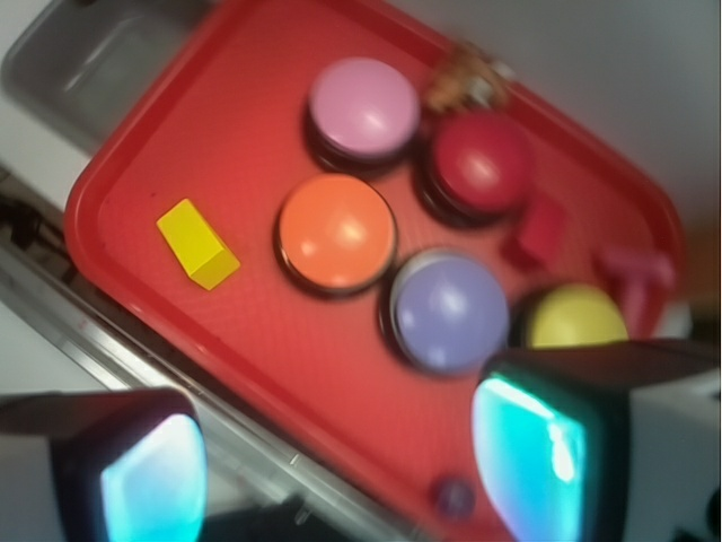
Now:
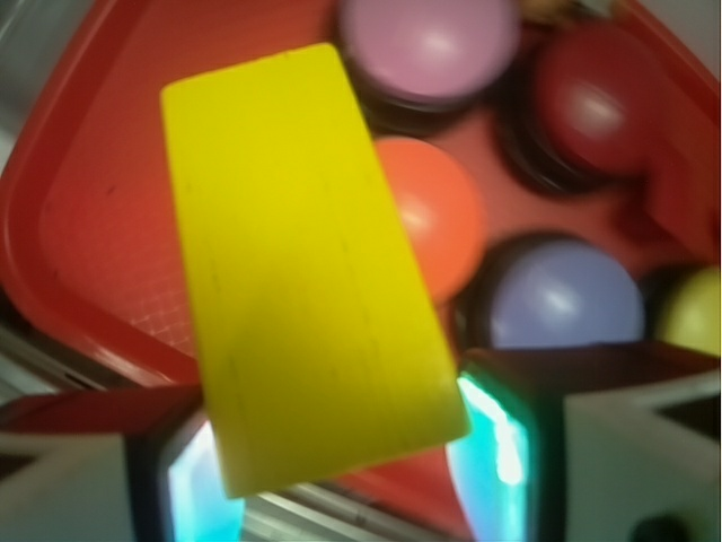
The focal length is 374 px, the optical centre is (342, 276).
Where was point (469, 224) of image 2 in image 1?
[383, 231]
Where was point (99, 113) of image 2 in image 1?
[155, 143]
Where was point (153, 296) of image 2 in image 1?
[169, 268]
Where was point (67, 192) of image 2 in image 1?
[123, 191]
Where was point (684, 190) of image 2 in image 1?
[552, 228]
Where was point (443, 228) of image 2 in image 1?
[365, 232]
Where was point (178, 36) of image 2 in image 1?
[216, 102]
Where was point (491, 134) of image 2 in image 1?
[413, 183]
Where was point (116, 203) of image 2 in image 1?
[156, 203]
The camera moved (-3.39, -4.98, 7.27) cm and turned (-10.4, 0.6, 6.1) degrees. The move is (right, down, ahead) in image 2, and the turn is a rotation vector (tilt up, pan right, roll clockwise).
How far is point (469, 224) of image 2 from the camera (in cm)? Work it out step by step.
Same point in image 1: (383, 231)
Lens distortion: small
Without the rotation = (383, 231) rotated by (10.4, -0.6, -6.1) degrees = (372, 156)
Parallax in x = 372 - 469 = -97 px
Pixels from centre = 372 - 342 = 30 px
Depth = (focal length · move right - pixels from centre · move ahead) / parallax = (374 · (-3.39) - 30 · 7.27) / (-97) = (-1267.86 - 218.1) / (-97) = -1485.96 / (-97) = 15.3 cm
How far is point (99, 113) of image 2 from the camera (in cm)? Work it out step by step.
Same point in image 1: (155, 143)
Lens distortion: too large to triangulate
Estimated depth ≈ 18.0 cm
